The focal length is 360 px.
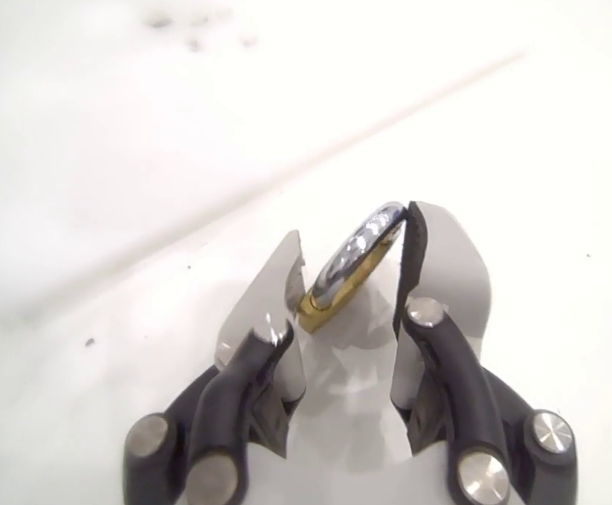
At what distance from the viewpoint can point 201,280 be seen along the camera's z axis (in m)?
0.15

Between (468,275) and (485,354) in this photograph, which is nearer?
(468,275)

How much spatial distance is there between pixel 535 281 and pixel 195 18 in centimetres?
22.2

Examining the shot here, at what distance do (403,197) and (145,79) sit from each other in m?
0.14

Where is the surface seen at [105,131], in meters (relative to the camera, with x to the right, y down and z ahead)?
(-0.089, -0.054, 0.169)

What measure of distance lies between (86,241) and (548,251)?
0.20m

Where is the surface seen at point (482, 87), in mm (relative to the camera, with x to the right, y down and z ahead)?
(101, -96, 192)

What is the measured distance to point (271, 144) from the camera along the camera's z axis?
170 mm

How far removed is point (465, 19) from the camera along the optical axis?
0.689 feet

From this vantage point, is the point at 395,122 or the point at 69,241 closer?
the point at 69,241

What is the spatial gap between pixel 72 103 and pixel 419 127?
0.17 m

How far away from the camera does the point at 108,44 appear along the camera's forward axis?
7.29 inches

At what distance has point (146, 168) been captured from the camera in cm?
16.4

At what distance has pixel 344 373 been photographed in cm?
14.1

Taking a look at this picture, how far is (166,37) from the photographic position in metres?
0.19

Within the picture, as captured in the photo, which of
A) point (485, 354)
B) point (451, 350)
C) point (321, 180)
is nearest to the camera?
point (451, 350)

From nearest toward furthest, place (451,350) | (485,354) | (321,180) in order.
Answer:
(451,350) < (485,354) < (321,180)

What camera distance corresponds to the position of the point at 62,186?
160 millimetres

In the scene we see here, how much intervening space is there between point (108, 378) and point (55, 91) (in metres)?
0.13

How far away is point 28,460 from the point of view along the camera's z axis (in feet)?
0.42

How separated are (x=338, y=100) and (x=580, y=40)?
0.19 metres

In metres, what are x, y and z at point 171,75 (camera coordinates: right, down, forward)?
(-0.066, -0.087, 0.181)

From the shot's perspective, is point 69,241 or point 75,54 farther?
point 75,54
